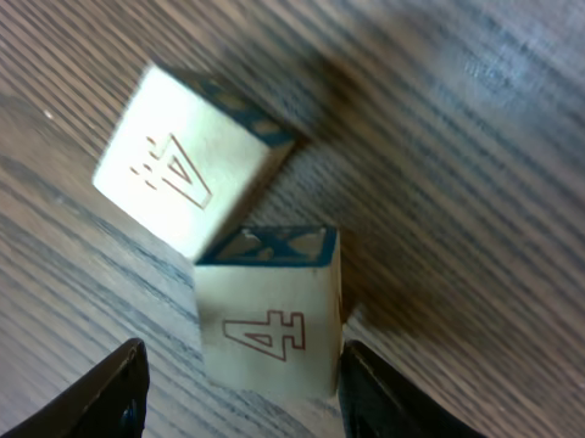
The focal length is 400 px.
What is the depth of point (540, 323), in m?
0.095
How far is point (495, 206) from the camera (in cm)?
9.2
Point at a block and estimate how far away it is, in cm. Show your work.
Pixel: (198, 150)
Endpoints: (125, 110), (246, 200)
Size in pixels = sqrt((246 - 125)^2 + (200 - 110)^2) = 151 px
Physical size ≈ 3.0 cm
Depth = focal length * physical size / size in pixels = 400 * 3.0 / 151 = 7.9 cm
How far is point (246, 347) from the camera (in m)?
0.085
